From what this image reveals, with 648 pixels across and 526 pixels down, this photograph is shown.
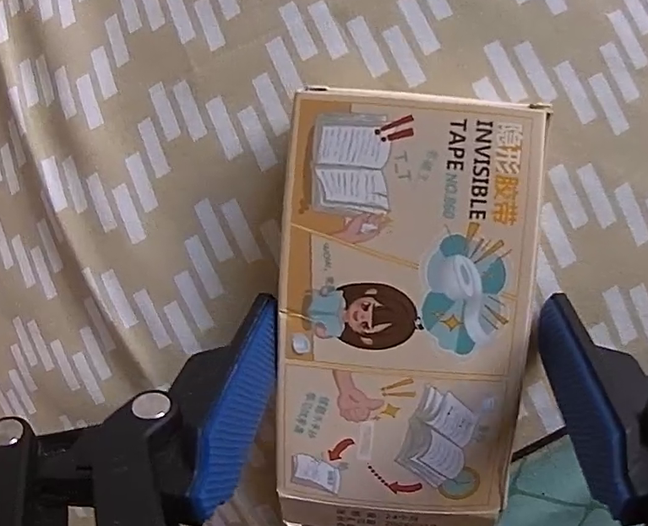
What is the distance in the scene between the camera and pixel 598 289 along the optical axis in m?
0.117

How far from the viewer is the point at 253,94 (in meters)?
0.126

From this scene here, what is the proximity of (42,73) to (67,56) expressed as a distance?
0.43 inches

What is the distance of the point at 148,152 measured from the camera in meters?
0.133

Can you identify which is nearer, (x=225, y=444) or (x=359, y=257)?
(x=225, y=444)

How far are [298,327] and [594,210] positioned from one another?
0.249 ft

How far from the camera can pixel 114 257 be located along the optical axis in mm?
138

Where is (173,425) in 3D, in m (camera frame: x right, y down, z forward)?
(-0.025, 0.027, 0.081)

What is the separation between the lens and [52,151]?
0.455ft

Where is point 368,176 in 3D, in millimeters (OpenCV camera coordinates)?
(9, -18, 108)

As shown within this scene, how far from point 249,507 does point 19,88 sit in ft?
0.473

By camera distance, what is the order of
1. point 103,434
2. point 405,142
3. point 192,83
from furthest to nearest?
point 192,83 > point 405,142 > point 103,434

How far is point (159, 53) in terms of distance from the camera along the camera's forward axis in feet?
0.424

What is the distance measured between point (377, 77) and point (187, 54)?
0.052 m

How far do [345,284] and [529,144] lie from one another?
49 millimetres

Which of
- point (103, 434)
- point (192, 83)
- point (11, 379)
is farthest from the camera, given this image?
point (11, 379)

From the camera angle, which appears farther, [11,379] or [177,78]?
[11,379]

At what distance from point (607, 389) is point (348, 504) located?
0.071m

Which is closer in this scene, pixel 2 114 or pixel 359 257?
pixel 359 257

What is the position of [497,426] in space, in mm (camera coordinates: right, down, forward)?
(38, 39, 111)

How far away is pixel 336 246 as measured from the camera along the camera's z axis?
112mm

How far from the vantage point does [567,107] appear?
11.2 cm

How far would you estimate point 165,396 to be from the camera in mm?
85
